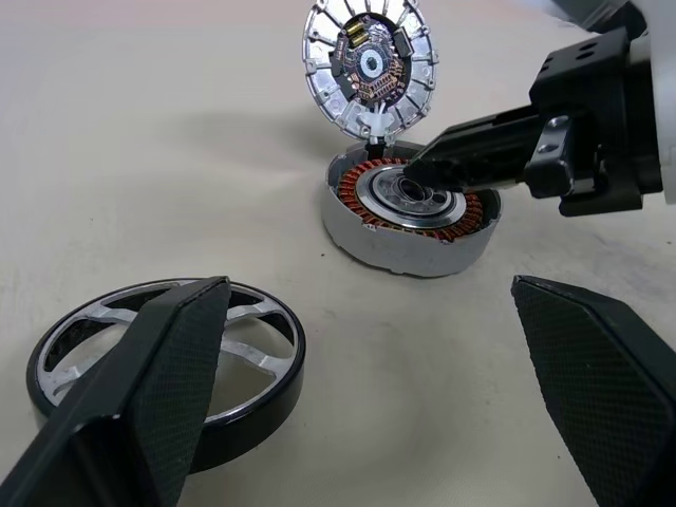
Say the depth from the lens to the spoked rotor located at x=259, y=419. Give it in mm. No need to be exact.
That's 120 mm.

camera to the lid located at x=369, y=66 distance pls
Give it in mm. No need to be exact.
Roughly 240 mm.

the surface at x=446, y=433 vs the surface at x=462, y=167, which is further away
Farther: the surface at x=462, y=167

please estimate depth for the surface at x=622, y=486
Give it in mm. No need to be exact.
It's about 66 mm away.

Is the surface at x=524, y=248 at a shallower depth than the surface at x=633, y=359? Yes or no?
no

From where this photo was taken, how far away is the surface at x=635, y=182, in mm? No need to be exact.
I'd say 148 mm.

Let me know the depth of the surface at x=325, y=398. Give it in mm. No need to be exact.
Around 151 mm.

